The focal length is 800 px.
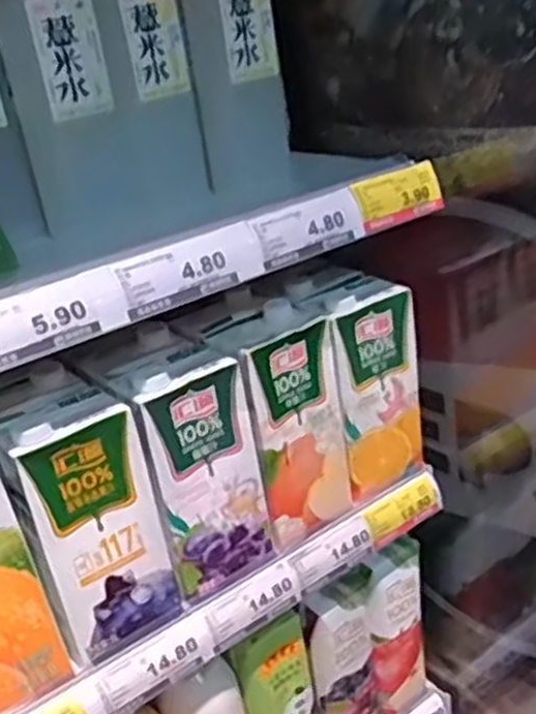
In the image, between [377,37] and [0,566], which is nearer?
[0,566]

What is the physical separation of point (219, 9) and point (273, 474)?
14.33 inches

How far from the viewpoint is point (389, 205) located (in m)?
0.66

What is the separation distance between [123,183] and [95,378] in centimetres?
15.2

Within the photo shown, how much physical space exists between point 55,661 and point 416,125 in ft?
1.77

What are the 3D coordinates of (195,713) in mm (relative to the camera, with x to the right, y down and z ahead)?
(-67, 327, 713)

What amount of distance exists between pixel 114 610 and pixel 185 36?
1.451 ft

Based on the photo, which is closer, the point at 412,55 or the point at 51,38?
the point at 51,38

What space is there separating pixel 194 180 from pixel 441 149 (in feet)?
0.72

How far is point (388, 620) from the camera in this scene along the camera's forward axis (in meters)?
0.83

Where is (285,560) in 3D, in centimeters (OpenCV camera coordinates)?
(1.5, 18.1, 69.6)

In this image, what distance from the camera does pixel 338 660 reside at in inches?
31.04

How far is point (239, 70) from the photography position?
0.64 meters

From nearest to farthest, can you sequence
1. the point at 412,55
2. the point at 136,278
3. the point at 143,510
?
the point at 136,278 < the point at 143,510 < the point at 412,55

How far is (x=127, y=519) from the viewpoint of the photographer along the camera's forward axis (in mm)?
601

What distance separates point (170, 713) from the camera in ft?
2.34

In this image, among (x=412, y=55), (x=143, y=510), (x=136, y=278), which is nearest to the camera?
(x=136, y=278)

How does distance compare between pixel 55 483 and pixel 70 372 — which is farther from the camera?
pixel 70 372

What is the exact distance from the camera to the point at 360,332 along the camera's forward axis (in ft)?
2.31

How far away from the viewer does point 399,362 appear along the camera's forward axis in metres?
0.73

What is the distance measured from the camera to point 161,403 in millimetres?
600

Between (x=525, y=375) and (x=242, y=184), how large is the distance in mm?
296

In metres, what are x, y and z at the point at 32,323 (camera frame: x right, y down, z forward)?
(-0.146, -0.019, 0.507)
